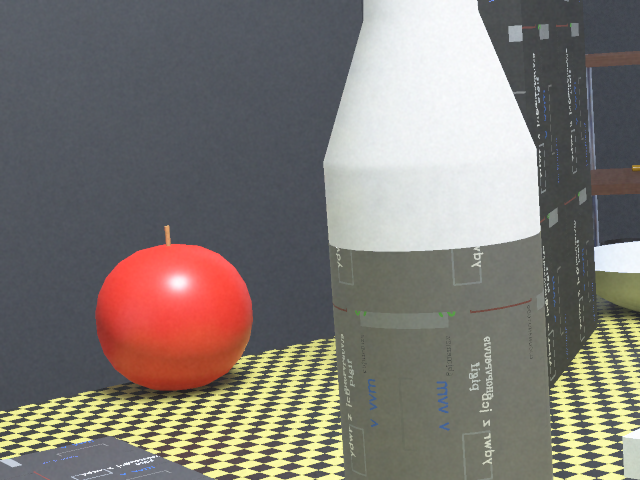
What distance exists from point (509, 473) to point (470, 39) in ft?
0.39

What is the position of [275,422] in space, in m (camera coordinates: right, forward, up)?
(-0.021, 0.686, -0.085)

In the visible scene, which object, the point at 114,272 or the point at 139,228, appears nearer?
the point at 114,272

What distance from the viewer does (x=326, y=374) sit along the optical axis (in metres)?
0.78

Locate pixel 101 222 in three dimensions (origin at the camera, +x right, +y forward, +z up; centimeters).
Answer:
(-17.0, 115.1, 1.4)

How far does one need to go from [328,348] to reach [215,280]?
0.413ft

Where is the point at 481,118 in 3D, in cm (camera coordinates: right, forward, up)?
(4.3, 39.5, 3.2)

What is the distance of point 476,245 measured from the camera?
1.291ft

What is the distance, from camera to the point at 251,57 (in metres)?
1.23

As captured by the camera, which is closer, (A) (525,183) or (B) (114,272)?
(A) (525,183)

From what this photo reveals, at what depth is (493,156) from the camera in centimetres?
39.3

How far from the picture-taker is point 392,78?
397 mm

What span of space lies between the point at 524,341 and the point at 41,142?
764 mm

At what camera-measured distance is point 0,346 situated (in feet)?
3.62

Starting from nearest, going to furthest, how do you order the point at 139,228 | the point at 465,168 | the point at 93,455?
the point at 465,168
the point at 93,455
the point at 139,228

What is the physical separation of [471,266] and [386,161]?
0.118 ft

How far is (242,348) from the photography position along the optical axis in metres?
0.76

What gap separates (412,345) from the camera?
0.40 meters

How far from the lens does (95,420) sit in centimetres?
71.5

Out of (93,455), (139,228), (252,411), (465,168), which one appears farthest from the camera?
(139,228)

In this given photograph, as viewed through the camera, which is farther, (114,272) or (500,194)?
(114,272)

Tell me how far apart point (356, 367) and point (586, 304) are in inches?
16.86

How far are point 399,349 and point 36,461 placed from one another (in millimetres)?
259
